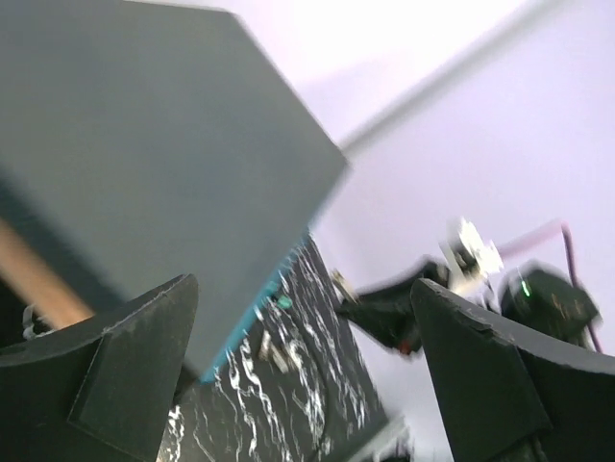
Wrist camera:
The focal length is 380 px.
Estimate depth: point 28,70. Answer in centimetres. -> Maybe 23.5 cm.
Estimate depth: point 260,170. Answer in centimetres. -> Maybe 38.6 cm.
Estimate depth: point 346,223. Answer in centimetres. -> Maybe 110.3 cm.
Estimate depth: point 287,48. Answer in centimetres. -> Maybe 69.9 cm.
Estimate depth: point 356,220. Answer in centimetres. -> Maybe 108.6 cm.
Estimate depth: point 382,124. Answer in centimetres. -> Maybe 105.6 cm.
